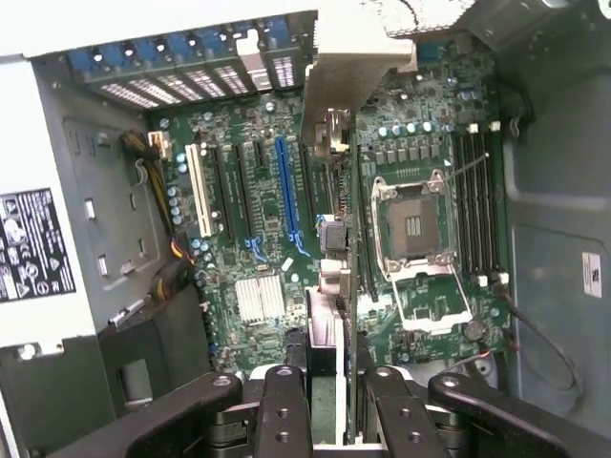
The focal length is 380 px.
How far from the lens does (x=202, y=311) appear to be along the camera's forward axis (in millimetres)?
373

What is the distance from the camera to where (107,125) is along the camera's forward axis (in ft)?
0.920

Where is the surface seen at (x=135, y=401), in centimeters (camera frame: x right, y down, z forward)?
(-11.4, 11.3, 25.1)

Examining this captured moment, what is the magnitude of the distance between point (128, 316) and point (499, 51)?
1.125 feet

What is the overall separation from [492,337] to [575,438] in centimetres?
34.1

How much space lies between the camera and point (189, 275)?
0.345 m

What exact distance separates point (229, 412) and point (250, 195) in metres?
0.279

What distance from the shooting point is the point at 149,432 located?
0.079m

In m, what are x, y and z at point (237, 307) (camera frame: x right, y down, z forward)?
(-0.067, 0.074, 0.375)

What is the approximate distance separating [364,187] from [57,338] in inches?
10.54

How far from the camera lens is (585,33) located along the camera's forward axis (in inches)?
9.01

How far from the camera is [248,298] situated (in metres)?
0.367

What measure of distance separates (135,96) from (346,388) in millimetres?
279

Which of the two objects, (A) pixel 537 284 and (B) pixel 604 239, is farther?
(A) pixel 537 284

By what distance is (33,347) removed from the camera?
0.756ft

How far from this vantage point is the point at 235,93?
0.333 m

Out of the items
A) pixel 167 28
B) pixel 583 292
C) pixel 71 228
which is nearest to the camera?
pixel 167 28

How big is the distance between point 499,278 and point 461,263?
3.6 centimetres

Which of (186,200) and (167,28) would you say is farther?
(186,200)

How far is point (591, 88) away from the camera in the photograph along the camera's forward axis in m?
0.240

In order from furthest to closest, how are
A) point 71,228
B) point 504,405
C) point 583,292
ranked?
point 583,292, point 71,228, point 504,405

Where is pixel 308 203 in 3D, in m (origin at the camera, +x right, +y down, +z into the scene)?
(0.004, -0.028, 0.353)
